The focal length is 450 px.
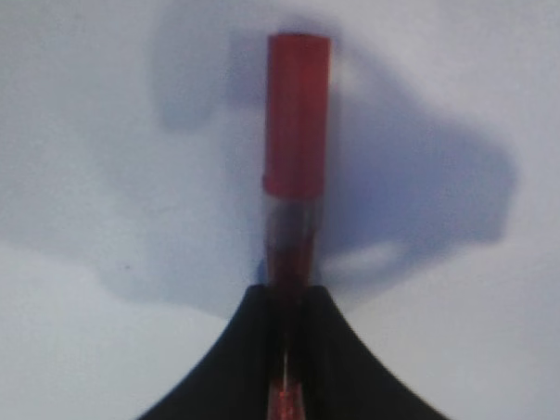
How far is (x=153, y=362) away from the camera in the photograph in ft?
0.455

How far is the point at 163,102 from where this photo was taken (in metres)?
0.100

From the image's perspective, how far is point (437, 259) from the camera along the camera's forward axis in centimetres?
11.8

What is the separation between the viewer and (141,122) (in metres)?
0.103

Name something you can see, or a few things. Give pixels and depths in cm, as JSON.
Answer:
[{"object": "red colored glue", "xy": [297, 113], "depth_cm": 9.3}]

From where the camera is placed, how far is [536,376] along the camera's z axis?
0.449ft

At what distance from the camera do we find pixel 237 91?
0.099 metres

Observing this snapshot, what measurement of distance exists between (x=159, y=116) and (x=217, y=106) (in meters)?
0.014

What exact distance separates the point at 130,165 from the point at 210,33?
3.6 centimetres

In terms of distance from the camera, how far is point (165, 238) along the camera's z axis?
0.386 feet

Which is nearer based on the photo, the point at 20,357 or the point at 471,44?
the point at 471,44

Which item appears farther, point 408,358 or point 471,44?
point 408,358

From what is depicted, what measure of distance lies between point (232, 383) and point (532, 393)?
0.357 feet

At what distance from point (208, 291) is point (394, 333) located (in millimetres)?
54

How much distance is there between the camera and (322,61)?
0.092 meters

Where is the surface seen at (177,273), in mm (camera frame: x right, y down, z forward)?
(-28, 17, 123)

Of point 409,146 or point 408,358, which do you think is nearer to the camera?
point 409,146

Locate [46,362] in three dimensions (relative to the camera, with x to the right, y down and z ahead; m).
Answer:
(-0.070, 0.046, 0.140)
